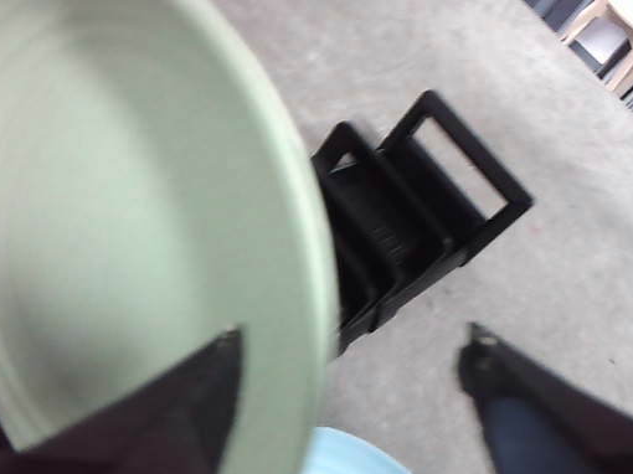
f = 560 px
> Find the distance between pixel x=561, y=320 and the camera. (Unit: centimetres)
About 46.0 cm.
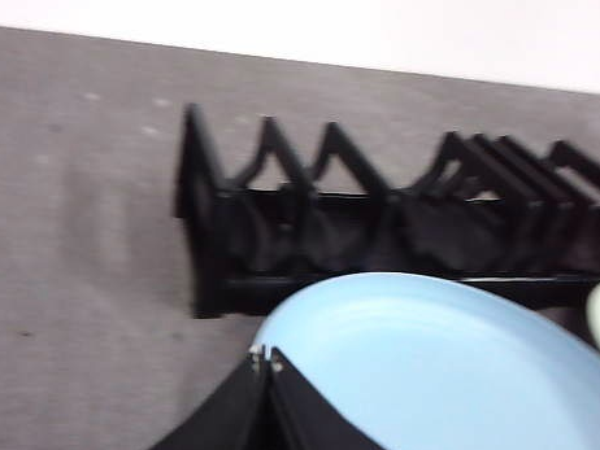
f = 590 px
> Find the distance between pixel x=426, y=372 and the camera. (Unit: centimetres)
About 31.8 cm.
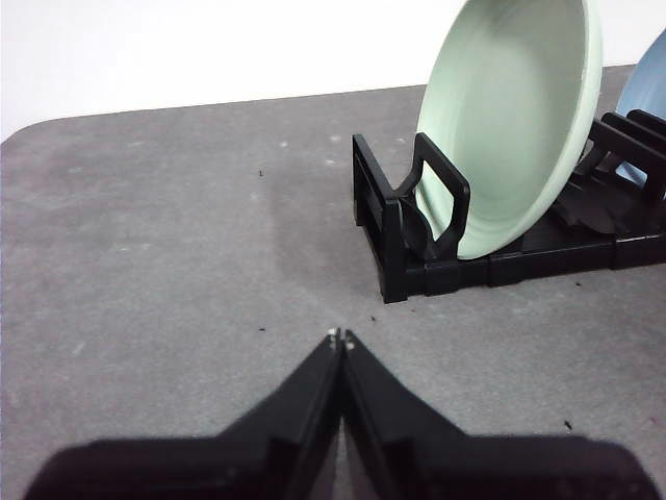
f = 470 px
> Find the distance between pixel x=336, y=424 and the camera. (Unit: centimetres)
About 11.5 cm.
